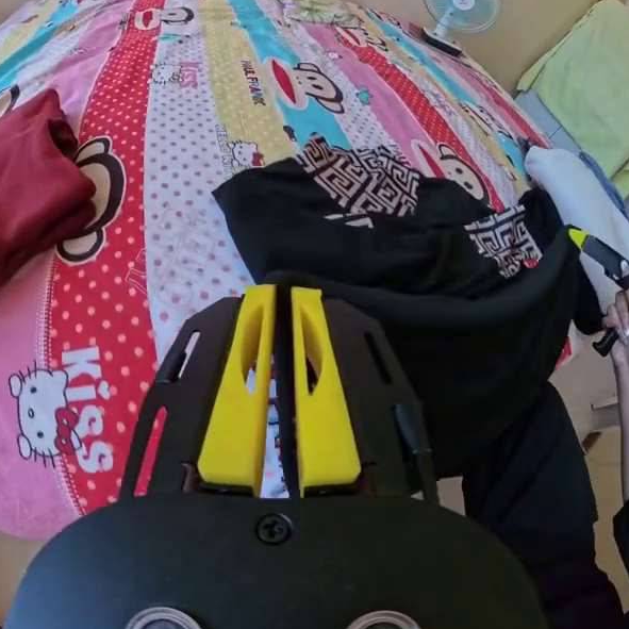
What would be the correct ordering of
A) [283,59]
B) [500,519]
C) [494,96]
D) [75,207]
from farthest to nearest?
[494,96] → [283,59] → [500,519] → [75,207]

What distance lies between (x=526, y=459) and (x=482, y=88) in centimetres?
126.6

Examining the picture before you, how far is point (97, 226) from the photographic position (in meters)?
0.267

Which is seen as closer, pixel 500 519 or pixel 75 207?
pixel 75 207

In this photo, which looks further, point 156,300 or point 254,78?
point 254,78

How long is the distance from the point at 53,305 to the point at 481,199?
27.04 inches

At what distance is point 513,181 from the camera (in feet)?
1.985

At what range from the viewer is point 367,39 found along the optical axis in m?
0.742

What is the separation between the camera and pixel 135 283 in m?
0.256

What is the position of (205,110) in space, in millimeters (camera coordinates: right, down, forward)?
(-165, -317, 378)

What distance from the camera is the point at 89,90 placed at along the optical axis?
329mm

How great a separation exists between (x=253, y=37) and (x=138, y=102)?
0.426 m

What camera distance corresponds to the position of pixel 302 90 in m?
0.481

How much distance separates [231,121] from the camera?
0.384 metres

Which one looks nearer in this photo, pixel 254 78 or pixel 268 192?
pixel 268 192

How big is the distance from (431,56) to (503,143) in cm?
55.7

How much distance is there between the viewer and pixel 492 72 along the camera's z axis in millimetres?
1375

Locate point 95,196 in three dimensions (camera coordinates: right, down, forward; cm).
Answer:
(-25.9, -13.8, 27.7)

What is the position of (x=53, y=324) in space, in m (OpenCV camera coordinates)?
(-0.245, 0.014, 0.216)

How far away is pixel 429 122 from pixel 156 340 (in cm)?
70.0

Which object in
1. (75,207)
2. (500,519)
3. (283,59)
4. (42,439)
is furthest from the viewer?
(283,59)

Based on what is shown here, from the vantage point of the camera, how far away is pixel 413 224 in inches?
15.25

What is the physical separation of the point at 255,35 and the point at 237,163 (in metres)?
0.546
